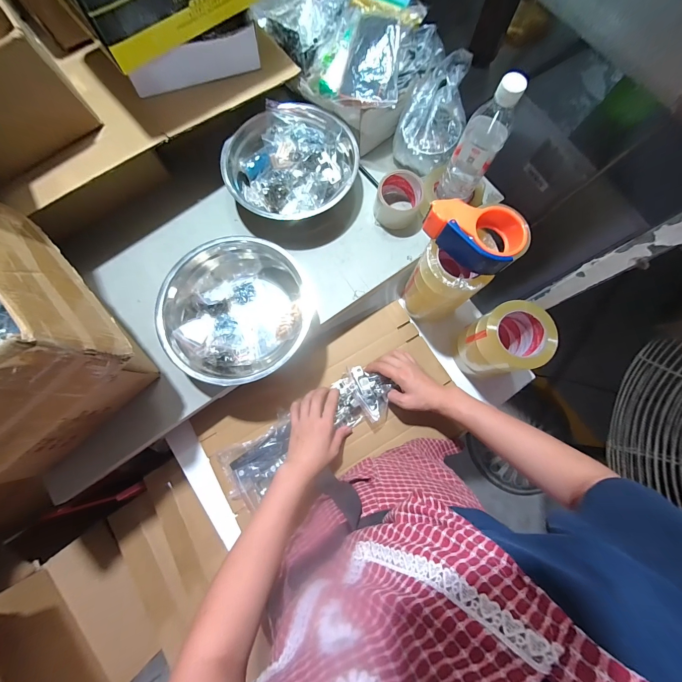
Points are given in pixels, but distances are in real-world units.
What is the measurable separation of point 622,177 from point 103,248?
959mm

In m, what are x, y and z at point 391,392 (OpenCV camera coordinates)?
(0.097, 0.098, 0.548)

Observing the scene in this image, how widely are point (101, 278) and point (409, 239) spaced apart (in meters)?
0.603

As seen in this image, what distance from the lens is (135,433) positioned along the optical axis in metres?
0.493

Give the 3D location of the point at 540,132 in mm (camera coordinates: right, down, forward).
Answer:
(396, -415, 571)

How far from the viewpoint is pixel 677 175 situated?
0.433 metres

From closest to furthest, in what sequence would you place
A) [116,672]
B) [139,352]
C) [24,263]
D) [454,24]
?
[24,263]
[139,352]
[116,672]
[454,24]

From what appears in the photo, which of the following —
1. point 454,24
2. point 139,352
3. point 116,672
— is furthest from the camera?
point 454,24

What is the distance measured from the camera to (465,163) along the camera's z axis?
462 mm

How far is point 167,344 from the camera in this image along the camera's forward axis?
18.68 inches

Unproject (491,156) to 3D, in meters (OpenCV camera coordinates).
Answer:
(0.230, -0.282, 0.439)

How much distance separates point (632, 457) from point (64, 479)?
99.2 cm

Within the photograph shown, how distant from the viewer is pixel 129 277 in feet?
1.817

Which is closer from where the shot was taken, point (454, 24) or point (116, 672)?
point (116, 672)

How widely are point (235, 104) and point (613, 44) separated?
53.9cm

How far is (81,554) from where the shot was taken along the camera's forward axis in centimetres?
63.6

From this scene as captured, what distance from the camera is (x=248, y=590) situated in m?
0.328

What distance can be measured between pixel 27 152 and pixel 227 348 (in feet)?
1.275

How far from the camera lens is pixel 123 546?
0.607 metres

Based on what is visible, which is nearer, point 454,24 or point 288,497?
point 288,497

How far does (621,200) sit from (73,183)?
0.935 meters

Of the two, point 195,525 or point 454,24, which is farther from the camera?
point 454,24

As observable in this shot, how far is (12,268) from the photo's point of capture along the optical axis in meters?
0.311
